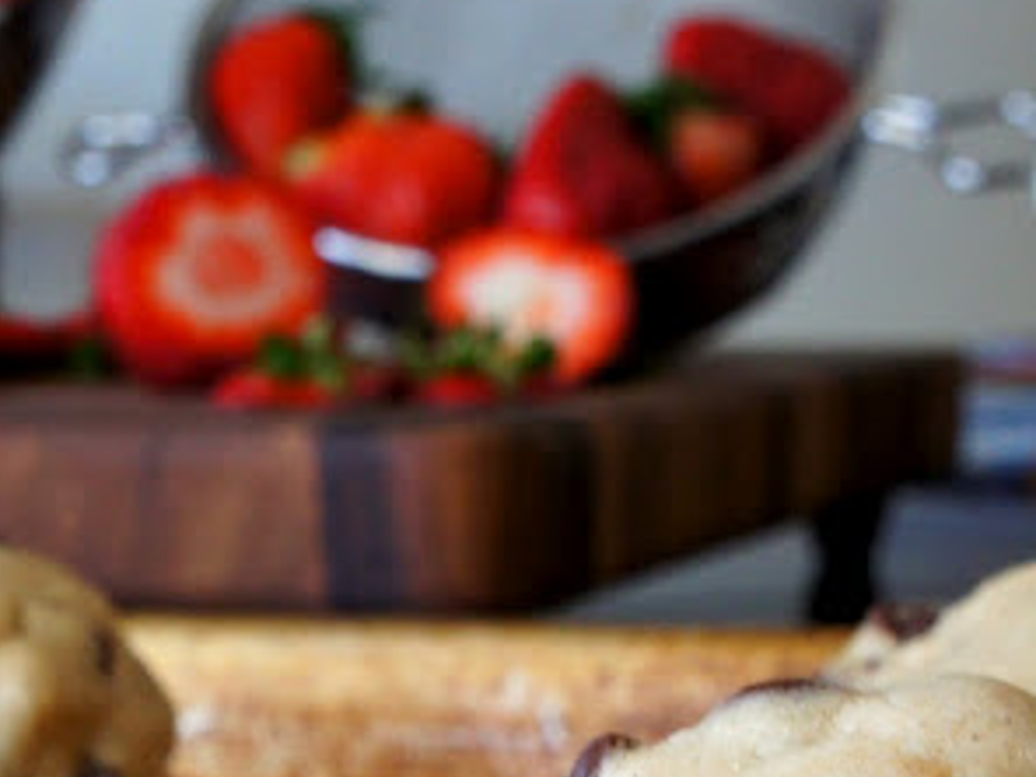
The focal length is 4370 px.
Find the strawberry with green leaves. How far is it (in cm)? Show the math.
Location: (204, 274)
Edge pixels: (106, 330), (309, 218)
Size in the image = √((309 - 106)² + (330 - 218)²) = 232 px
True size ≈ 3.4 cm
Depth = focal length × true size / size in the image = 4370 × 3.4 / 232 = 64.0 cm
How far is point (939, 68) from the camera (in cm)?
95.5
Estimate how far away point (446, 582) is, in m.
0.54
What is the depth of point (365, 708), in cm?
52.2
